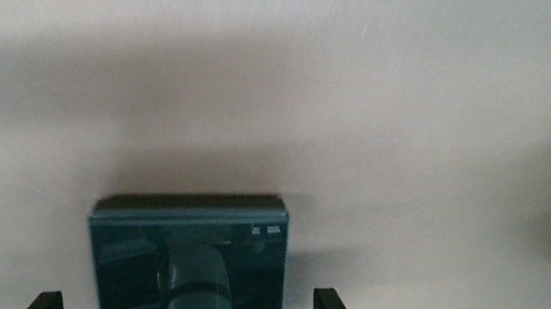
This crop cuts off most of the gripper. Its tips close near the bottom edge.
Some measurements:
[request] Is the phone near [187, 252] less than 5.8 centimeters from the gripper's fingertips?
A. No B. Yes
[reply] B
